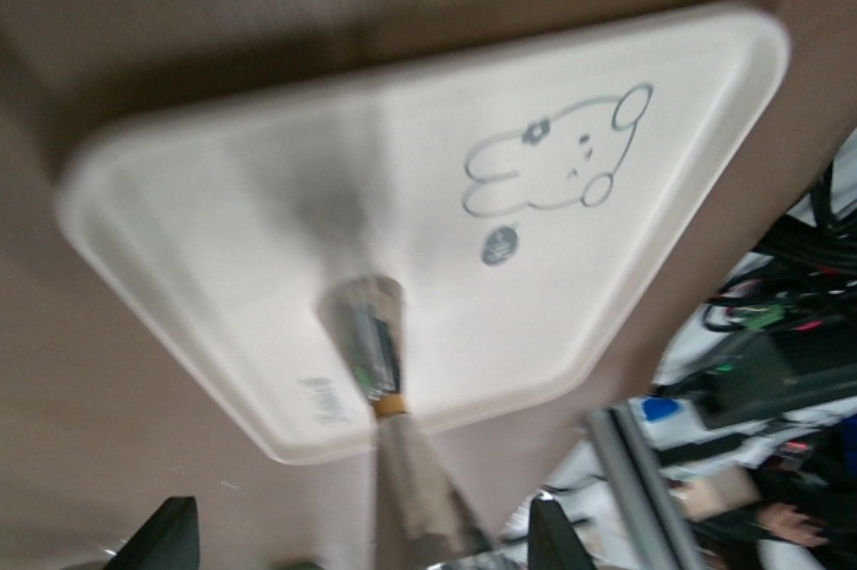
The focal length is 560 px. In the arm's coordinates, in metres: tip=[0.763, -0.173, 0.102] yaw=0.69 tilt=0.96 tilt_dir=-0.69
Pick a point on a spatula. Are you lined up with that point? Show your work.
Spatula: pixel (374, 349)
Spot straight below the gripper: (298, 262)
Error right in the picture ≈ 0.022 m
Error up in the picture ≈ -0.035 m
Picture right, in the arm's axes = (cos(yaw), sin(yaw)) = (cos(0.69), sin(0.69)) = (0.771, 0.637)
Picture up, in the arm's axes = (-sin(yaw), cos(yaw)) = (-0.637, 0.771)
Move = error right × picture right + error up × picture up = 0.022 × (0.771, 0.637) + (-0.035) × (-0.637, 0.771) = (0.039, -0.013) m
Goal = tip + move = (0.763, -0.173) + (0.039, -0.013) = (0.802, -0.186) m
Length of the move = √(0.039² + (-0.013)²) = 0.041 m
Lined up (within 0.02 m)? 0.041 ≥ 0.02, so no
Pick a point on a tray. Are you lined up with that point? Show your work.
Tray: pixel (190, 242)
Spot straight below the gripper: (298, 262)
Error right in the picture ≈ -0.034 m
Error up in the picture ≈ 0.024 m
Picture right, in the arm's axes = (cos(yaw), sin(yaw)) = (cos(0.69), sin(0.69)) = (0.771, 0.637)
Picture up, in the arm's axes = (-sin(yaw), cos(yaw)) = (-0.637, 0.771)
Move = error right × picture right + error up × picture up = -0.034 × (0.771, 0.637) + 0.024 × (-0.637, 0.771) = (-0.042, -0.003) m
Goal = tip + move = (0.763, -0.173) + (-0.042, -0.003) = (0.721, -0.176) m
Length of the move = √((-0.042)² + (-0.003)²) = 0.042 m
Lined up (within 0.02 m)? 0.042 ≥ 0.02, so no
